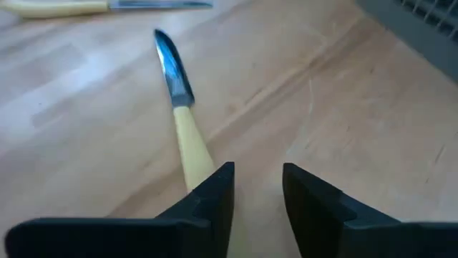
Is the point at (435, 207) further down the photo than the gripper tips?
Yes
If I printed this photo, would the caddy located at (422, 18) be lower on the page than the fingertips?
No
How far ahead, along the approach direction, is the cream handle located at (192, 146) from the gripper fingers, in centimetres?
About 2.8 cm
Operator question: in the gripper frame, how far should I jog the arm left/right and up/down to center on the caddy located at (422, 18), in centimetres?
Right by 13.6 cm / up by 7.7 cm
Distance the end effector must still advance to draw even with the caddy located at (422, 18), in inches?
About 3.8 in
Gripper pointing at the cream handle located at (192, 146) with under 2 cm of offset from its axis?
No
